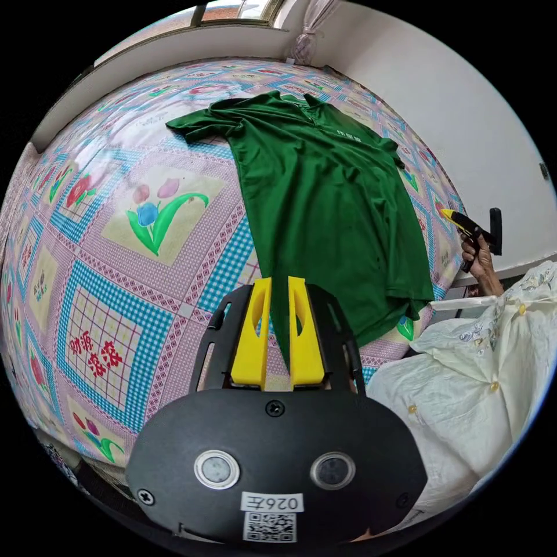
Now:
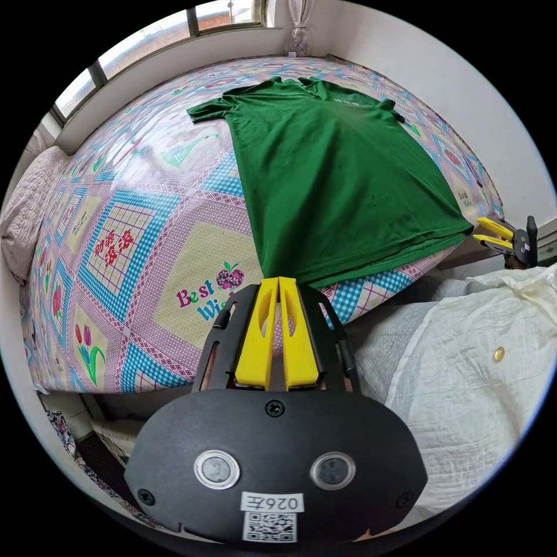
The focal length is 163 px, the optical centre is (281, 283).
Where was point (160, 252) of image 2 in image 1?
[167, 384]
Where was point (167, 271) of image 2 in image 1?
hidden
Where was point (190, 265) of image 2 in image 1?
hidden
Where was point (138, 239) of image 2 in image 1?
[131, 362]
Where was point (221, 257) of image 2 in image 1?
hidden
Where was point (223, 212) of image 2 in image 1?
hidden
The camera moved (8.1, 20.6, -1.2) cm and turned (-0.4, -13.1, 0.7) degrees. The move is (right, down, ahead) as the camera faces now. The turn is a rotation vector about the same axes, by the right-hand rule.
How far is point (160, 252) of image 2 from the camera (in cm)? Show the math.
Match in image 1: (167, 384)
Lens distortion: too large to triangulate
Estimated depth ~ 23.1 cm
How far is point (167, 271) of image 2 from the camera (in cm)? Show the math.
Match in image 1: hidden, so can't triangulate
Estimated depth ~ 22.7 cm
